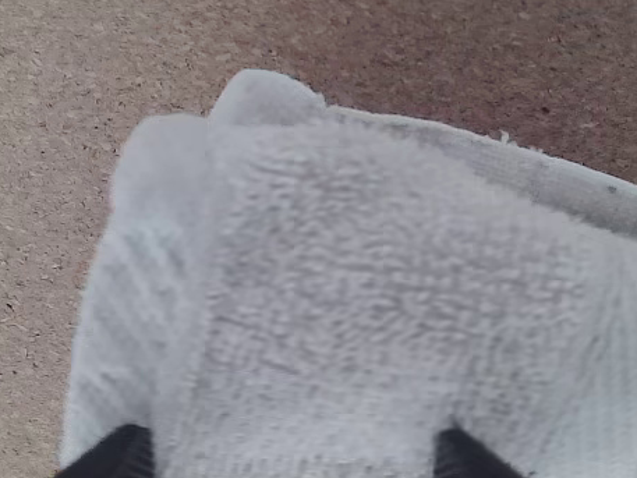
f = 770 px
Report the depth value at the spot at pixel (357, 441).
Answer: 119 millimeters
Report the depth value at the spot at pixel (13, 60).
Answer: 140 millimeters
Report the depth value at the spot at pixel (9, 128).
Answer: 142 millimeters
Report the depth value at the spot at pixel (191, 99).
Answer: 142 millimeters
Report the depth value at the spot at pixel (53, 77).
Answer: 141 millimeters
